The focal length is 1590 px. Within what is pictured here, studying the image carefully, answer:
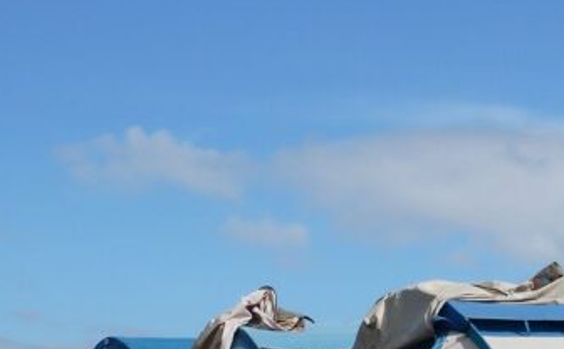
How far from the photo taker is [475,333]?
8933 millimetres

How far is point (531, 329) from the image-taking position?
30.0 ft

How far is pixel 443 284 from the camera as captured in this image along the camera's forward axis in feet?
30.9

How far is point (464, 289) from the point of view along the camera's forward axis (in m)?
9.33

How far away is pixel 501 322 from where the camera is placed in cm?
906

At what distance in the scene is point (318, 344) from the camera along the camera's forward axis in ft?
39.4

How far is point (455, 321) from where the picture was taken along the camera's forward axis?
904 cm

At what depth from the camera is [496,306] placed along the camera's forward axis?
916 centimetres
